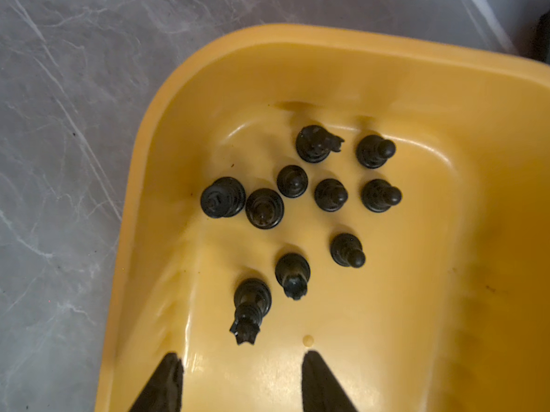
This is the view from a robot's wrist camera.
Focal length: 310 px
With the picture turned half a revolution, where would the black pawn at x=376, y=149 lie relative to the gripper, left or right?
left
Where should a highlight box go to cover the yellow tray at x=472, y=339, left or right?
right
